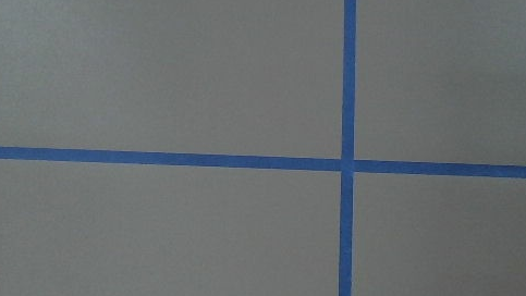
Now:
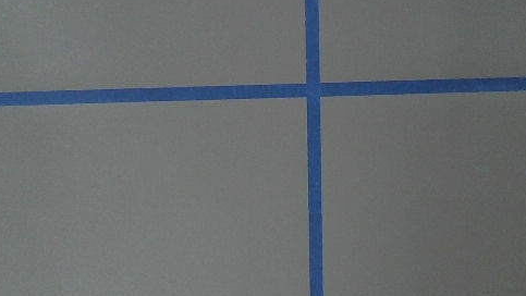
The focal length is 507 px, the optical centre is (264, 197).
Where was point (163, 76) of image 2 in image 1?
[212, 145]
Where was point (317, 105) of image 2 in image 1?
[350, 179]
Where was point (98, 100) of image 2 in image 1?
[150, 162]
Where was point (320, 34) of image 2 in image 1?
[356, 117]
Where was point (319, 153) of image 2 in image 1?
[351, 224]
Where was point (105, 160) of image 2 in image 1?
[150, 217]
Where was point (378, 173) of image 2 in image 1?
[405, 245]
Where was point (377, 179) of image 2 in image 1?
[404, 250]
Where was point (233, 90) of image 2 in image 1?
[274, 161]
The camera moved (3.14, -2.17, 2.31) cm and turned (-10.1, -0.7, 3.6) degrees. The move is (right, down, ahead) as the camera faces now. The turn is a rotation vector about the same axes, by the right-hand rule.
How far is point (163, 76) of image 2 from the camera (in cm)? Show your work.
Same point in image 1: (212, 145)
Lens distortion: small
Corrected for the turn = (212, 145) rotated by (10.1, 0.7, -3.6) degrees = (210, 56)
Parallax in x = 210 − 163 = 47 px
Pixels from centre = 210 − 264 = -54 px
Depth = (focal length × move right − pixels from centre × move ahead) ÷ parallax = (507 × 3.14 − (-54) × 2.31) ÷ 47 = (1591.98 − (-124.74)) ÷ 47 = 1716.72 ÷ 47 = 36.5 cm
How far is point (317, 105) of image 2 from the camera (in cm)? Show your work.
Same point in image 1: (350, 179)
Lens distortion: small
Corrected for the turn = (350, 179) rotated by (10.1, 0.7, -3.6) degrees = (354, 82)
Parallax in x = 354 − 317 = 37 px
Pixels from centre = 354 − 264 = 90 px
Depth = (focal length × move right − pixels from centre × move ahead) ÷ parallax = (507 × 3.14 − 90 × 2.31) ÷ 37 = (1591.98 − 207.9) ÷ 37 = 1384.08 ÷ 37 = 37.4 cm
